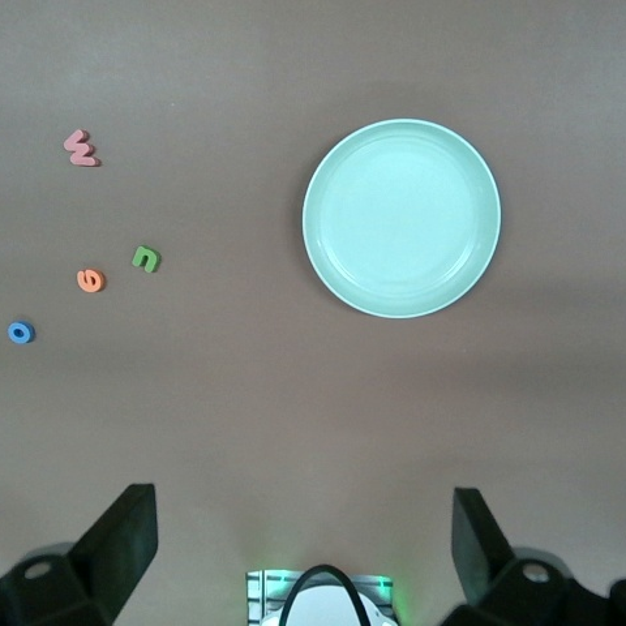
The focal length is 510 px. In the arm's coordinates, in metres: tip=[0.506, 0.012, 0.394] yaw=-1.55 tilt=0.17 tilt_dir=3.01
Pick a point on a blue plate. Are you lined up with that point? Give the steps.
Blue plate: pixel (401, 218)
Spot straight below the gripper: (337, 270)
Offset right in the image ≈ 0.066 m
Offset up in the image ≈ 0.053 m
Image right, in the arm's axes = (cos(yaw), sin(yaw)) = (cos(-1.55), sin(-1.55)) = (0.021, -1.000)
Image up, in the arm's axes = (-sin(yaw), cos(yaw)) = (1.000, 0.021)
Move = offset right × image right + offset up × image up = 0.066 × (0.021, -1.000) + 0.053 × (1.000, 0.021) = (0.054, -0.065) m
Goal = tip + move = (0.506, 0.012) + (0.054, -0.065) = (0.560, -0.053) m
Distance to move = √(0.054² + (-0.065)²) = 0.085 m
Lined up (within 0.02 m)? 0.085 ≥ 0.02, so no
